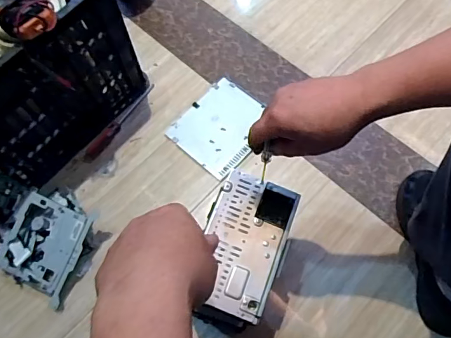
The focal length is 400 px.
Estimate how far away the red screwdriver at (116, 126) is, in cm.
80.0
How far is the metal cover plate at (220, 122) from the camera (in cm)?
79.2
